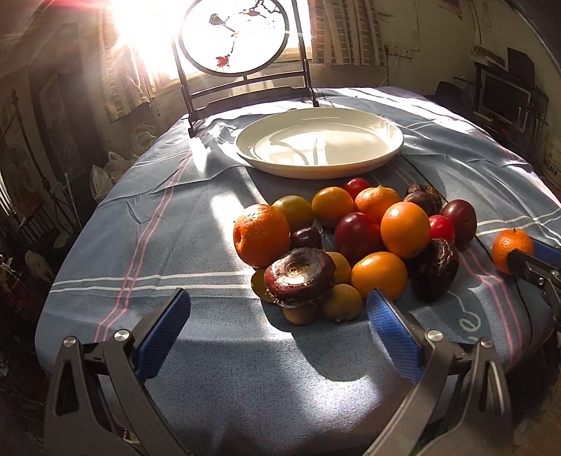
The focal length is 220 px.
Give the depth of pixel [333, 310] relative to the camera.
[1] 18.8 cm
[2] 29.1 cm
[3] 12.1 cm
[4] 45.3 cm
-> 3
Find the real distance, not the image one, between the empty white plate located at [315, 173] and pixel [117, 94].
[1] 128.5 cm
[2] 255.7 cm
-> 1
How far does the empty white plate located at [315, 173] lie from the point of view of this shot?
[1] 49.1 cm
[2] 73.3 cm
[3] 32.8 cm
[4] 22.0 cm
-> 4
